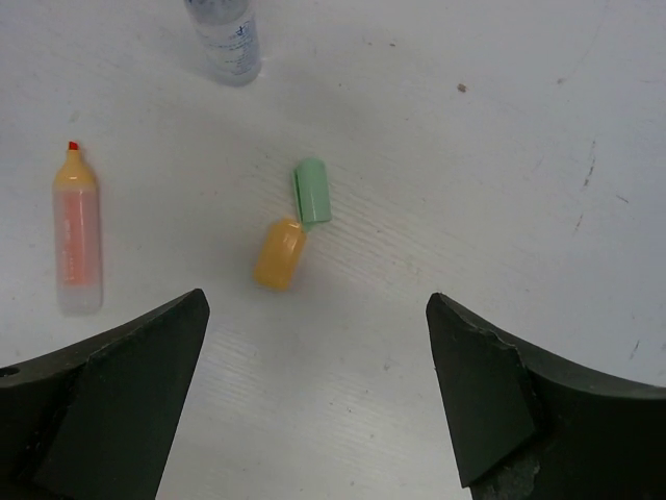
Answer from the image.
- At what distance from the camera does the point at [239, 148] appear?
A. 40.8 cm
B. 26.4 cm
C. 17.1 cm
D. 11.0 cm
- B.
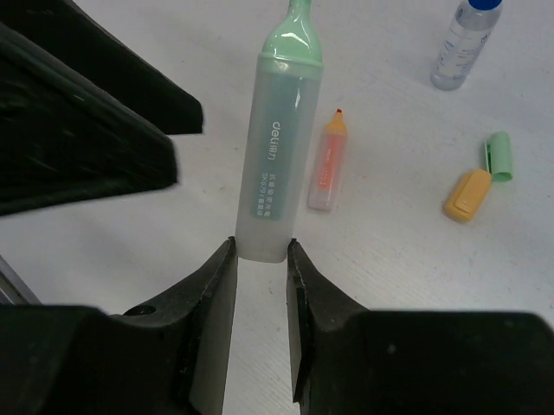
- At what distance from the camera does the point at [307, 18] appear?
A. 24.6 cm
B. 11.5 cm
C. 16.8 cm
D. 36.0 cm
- B.
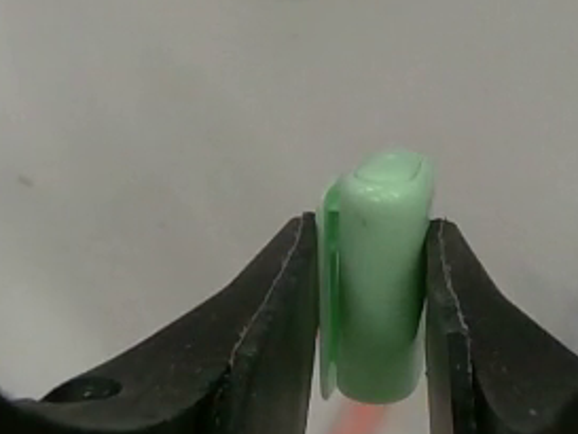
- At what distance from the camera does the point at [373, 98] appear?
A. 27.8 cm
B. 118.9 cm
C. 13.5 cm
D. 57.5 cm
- D.
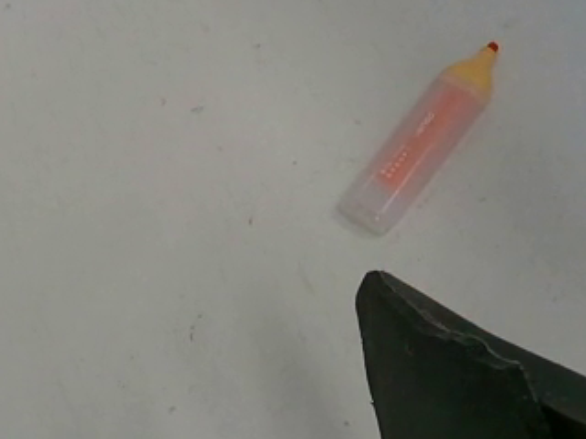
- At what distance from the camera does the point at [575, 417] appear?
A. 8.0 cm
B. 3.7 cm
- A.
